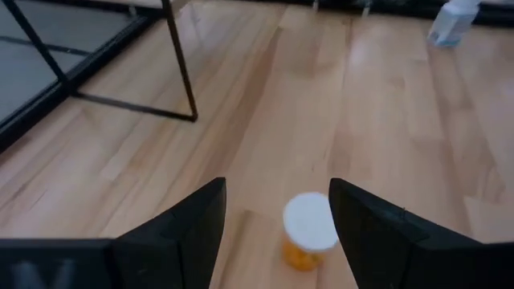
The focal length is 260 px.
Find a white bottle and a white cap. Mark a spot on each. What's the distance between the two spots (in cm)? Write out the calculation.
White bottle: at (458, 24), depth ~ 43.8 cm
White cap: at (309, 225), depth ~ 18.6 cm
Gap across the image ~ 40.3 cm
Depth gap = 43.8 - 18.6 = 25.2 cm
Distance = sqrt(gap across the image**2 + depth gap**2) = sqrt(40.3**2 + 25.2**2) = 47.5 cm
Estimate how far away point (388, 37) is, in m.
0.493
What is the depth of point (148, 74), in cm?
41.6
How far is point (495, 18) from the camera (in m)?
0.509
